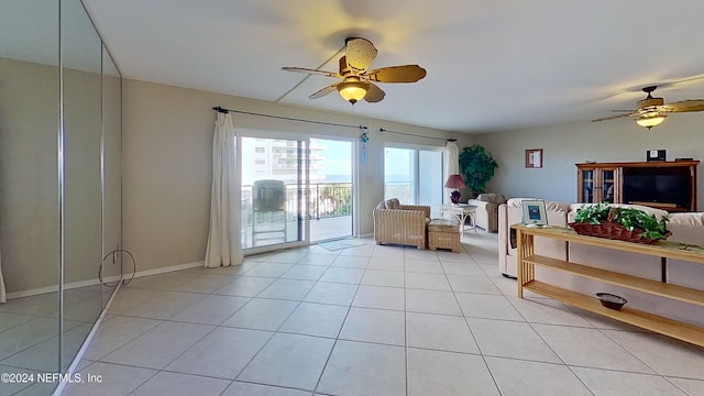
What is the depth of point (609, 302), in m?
2.378
